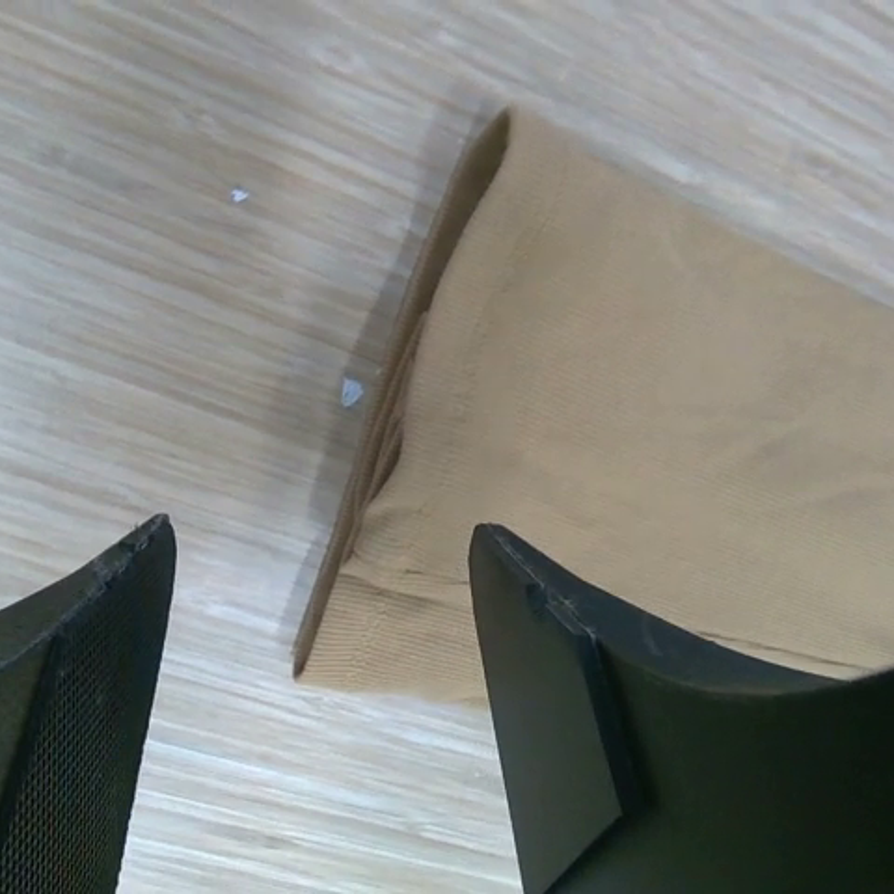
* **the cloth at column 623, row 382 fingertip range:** 114 millimetres
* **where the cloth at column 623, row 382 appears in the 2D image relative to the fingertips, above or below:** above
